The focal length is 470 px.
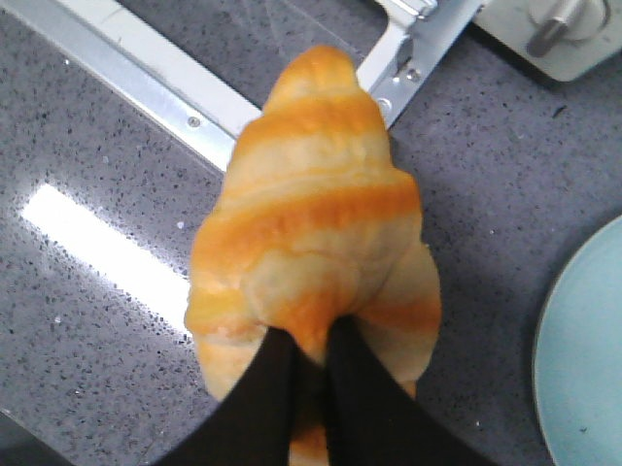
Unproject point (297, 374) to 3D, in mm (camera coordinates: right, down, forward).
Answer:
(-3, 31, 98)

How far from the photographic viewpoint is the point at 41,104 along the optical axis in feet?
0.921

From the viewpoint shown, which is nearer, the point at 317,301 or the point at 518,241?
the point at 317,301

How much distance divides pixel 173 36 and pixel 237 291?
23.0cm

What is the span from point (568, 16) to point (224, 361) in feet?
0.673

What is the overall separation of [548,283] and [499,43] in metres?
0.154

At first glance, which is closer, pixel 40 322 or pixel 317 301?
pixel 317 301

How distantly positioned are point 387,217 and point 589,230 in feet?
0.774

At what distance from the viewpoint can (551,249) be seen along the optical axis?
0.962ft

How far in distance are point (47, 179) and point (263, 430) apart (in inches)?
10.24

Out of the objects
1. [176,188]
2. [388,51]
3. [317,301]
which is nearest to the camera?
[317,301]

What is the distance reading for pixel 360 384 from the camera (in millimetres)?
82

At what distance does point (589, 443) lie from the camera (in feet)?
0.925

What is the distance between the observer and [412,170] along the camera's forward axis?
0.960 ft

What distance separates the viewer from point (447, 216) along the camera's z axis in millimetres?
291

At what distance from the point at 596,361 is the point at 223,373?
259mm

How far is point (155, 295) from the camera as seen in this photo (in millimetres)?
275

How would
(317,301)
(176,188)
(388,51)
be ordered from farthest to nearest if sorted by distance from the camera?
(176,188) > (388,51) > (317,301)

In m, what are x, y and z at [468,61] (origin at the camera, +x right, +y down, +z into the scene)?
(0.097, -0.102, 0.302)

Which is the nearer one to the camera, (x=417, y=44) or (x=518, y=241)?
(x=417, y=44)

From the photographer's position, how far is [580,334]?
0.286 meters

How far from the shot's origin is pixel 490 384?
28.4 centimetres

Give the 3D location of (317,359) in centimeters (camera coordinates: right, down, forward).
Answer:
(0.1, 2.9, 10.1)
